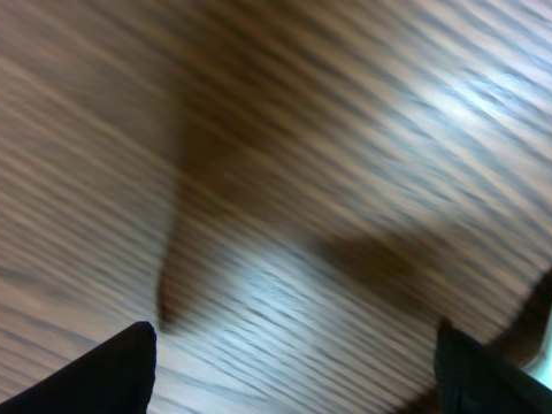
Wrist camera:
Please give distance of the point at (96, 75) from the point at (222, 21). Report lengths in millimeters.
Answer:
30 millimetres
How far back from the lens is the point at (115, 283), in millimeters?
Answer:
100 millimetres
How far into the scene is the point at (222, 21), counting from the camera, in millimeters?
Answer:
74 millimetres
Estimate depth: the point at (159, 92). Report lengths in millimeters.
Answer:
81 millimetres
